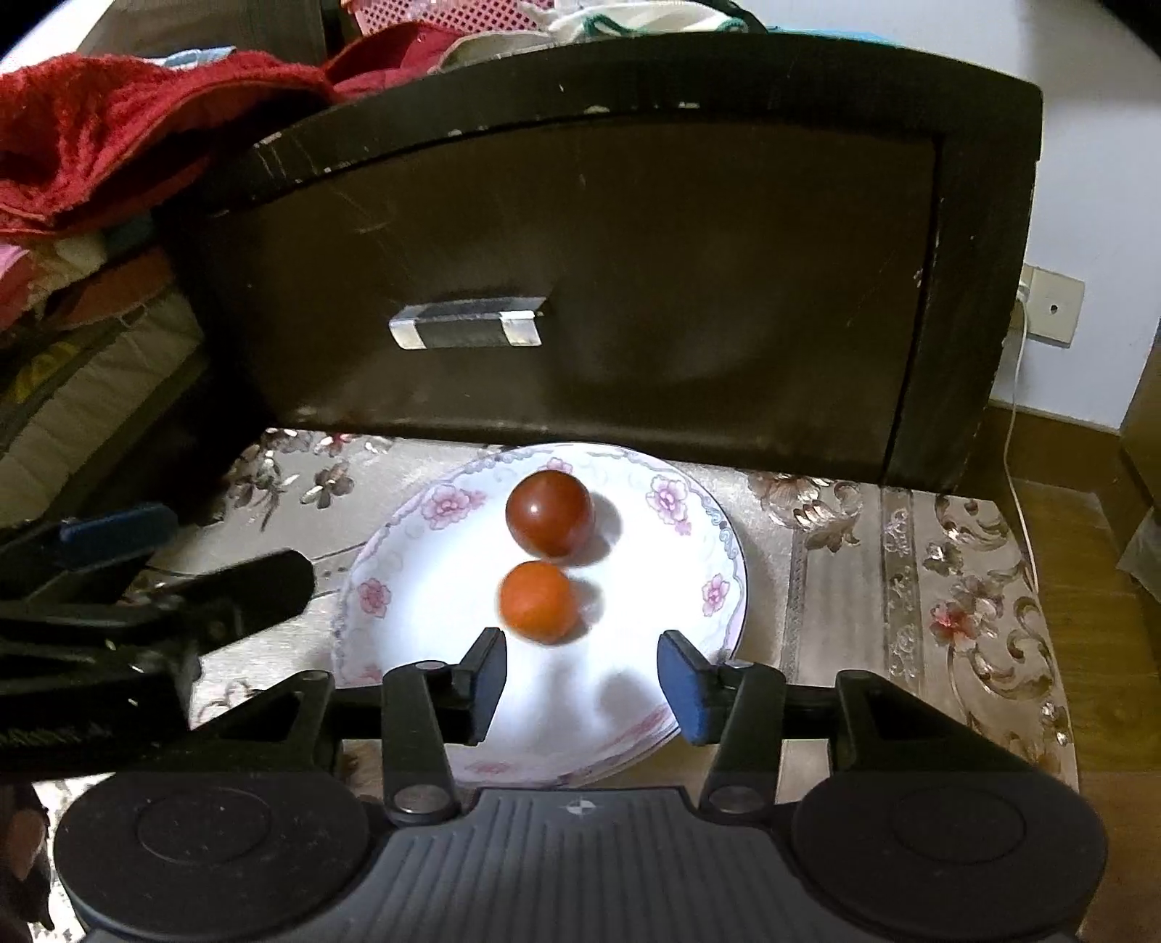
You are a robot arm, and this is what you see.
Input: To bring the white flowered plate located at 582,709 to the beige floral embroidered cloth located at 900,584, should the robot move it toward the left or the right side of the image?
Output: Right
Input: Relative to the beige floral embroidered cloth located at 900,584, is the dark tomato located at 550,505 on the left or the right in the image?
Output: Left
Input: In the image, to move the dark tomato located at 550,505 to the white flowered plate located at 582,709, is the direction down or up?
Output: Down
